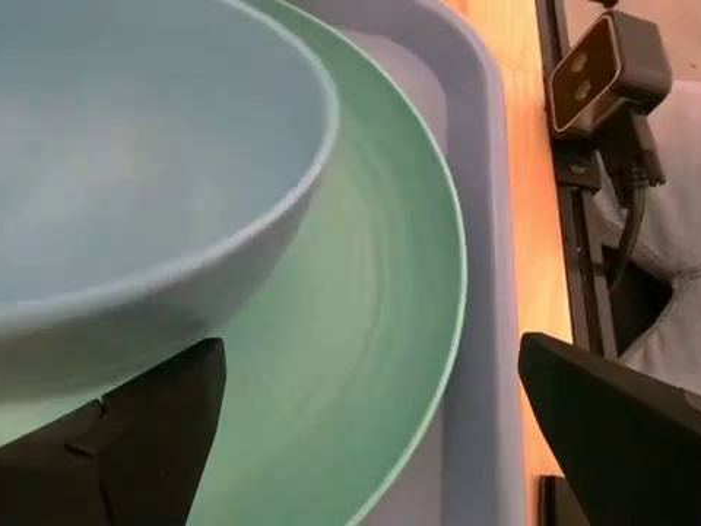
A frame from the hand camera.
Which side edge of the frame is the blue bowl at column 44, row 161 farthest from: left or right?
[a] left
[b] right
b

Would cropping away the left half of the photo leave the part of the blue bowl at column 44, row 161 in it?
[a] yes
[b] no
b

